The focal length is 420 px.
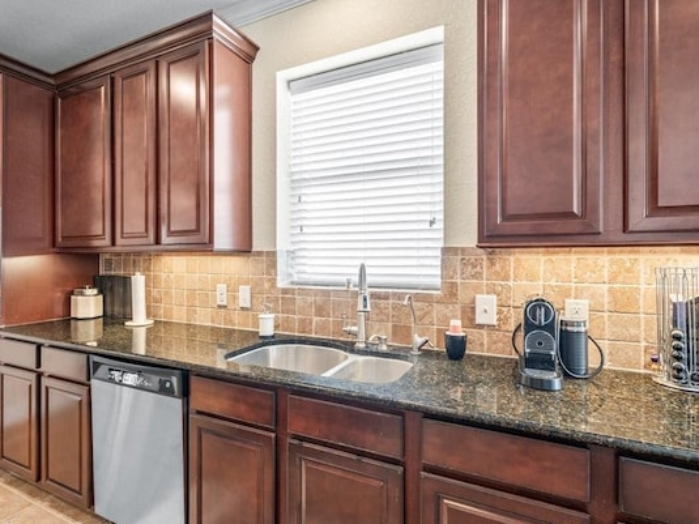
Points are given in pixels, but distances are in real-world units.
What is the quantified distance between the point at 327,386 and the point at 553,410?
0.66 meters

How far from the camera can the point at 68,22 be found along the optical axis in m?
2.45

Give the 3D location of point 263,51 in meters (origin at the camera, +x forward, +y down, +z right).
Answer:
(2.33, -1.18, -0.49)

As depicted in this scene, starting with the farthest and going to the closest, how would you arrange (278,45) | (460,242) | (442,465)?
(278,45), (460,242), (442,465)

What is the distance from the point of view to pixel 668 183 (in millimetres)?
1243

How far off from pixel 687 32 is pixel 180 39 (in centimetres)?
207

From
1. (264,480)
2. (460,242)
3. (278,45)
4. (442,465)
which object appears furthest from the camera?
(278,45)

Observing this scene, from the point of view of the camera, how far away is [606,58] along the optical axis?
1.31 metres

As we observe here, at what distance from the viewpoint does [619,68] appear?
4.26 feet

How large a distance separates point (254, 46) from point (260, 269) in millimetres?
1236

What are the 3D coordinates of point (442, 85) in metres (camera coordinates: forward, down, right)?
(1.98, -0.82, 0.42)

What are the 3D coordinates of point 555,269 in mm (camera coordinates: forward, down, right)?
(1700, 30, 800)

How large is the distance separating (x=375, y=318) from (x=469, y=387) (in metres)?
0.70

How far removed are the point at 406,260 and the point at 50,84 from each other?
2.51 metres

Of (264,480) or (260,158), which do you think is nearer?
(264,480)

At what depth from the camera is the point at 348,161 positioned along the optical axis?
2.23 meters

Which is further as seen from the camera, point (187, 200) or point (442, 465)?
point (187, 200)

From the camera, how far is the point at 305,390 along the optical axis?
1.44 m

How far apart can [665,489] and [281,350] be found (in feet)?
4.99

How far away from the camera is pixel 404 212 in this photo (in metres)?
2.10

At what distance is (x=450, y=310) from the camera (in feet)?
6.19

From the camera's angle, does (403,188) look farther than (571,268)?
Yes

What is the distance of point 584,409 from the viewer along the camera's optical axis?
3.95 ft
